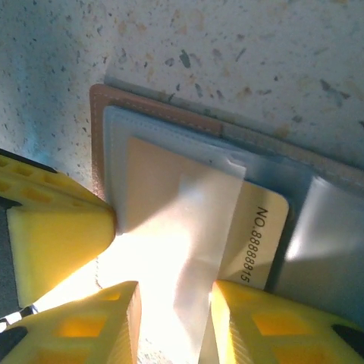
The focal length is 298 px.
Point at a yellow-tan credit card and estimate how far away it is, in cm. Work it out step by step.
Pixel: (257, 235)
Edge pixels: (230, 229), (277, 243)
Size in pixels = √((277 − 230)² + (243 − 229)²) = 49 px
True size ≈ 1.3 cm
Depth = focal length × true size ÷ size in pixels = 298 × 1.3 ÷ 49 = 7.9 cm
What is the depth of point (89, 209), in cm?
10.8
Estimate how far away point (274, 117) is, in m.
0.07
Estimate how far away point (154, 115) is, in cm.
9.5
